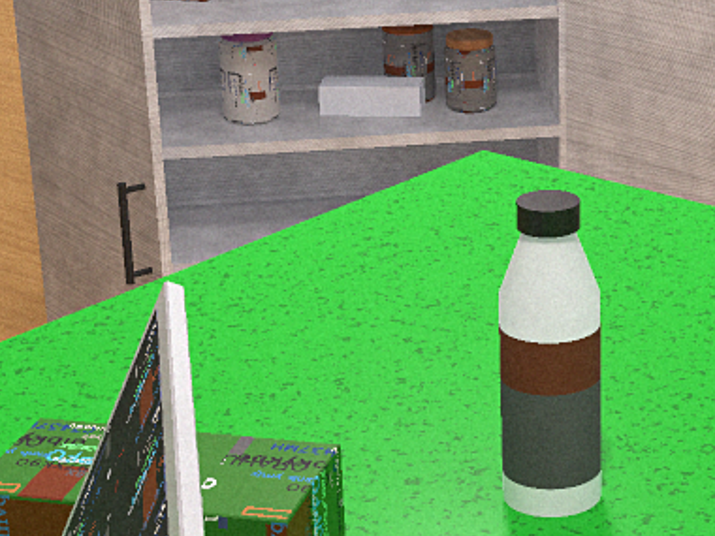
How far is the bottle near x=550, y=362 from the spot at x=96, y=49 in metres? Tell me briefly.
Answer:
About 1.80 m apart.
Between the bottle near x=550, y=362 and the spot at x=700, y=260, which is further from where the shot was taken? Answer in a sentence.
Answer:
The spot at x=700, y=260 lies farther out.
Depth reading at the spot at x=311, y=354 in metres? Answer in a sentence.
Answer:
I'd say 1.25 m.
